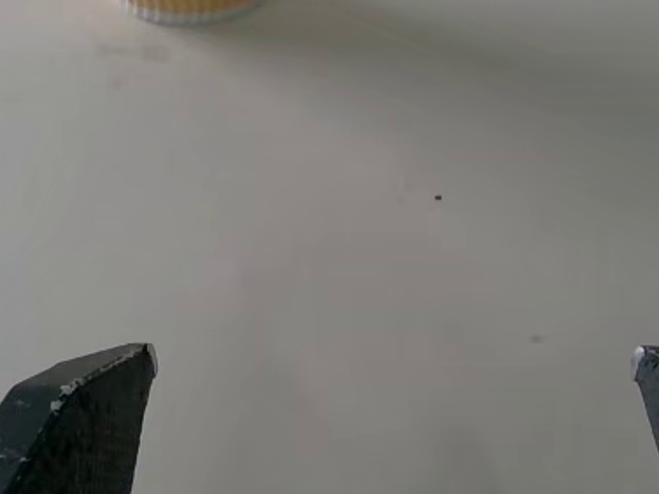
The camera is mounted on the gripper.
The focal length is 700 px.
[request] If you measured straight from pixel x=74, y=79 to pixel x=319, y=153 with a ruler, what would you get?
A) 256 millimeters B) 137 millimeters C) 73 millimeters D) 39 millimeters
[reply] C
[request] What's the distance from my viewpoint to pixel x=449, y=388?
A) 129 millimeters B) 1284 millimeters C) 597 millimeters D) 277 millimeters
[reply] A
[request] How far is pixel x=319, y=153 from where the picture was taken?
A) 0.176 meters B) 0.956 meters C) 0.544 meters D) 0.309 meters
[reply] A
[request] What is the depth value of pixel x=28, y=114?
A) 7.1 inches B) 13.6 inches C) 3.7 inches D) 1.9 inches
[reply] A
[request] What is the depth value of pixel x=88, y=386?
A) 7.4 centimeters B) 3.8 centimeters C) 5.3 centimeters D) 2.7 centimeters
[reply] A
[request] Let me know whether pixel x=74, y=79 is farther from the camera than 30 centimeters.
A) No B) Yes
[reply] A
